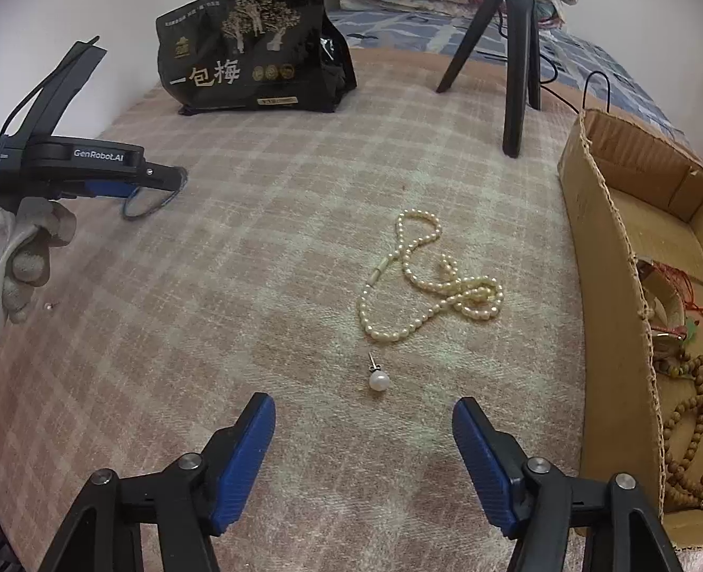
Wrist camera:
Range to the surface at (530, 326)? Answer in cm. roughly 14.4 cm
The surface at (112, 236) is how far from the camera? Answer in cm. roughly 21.9 cm
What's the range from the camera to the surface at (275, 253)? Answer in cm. roughly 18.5 cm
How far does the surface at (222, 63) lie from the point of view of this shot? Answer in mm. roughly 272 mm
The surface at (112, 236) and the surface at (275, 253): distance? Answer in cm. roughly 16.5 cm
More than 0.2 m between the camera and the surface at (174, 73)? yes
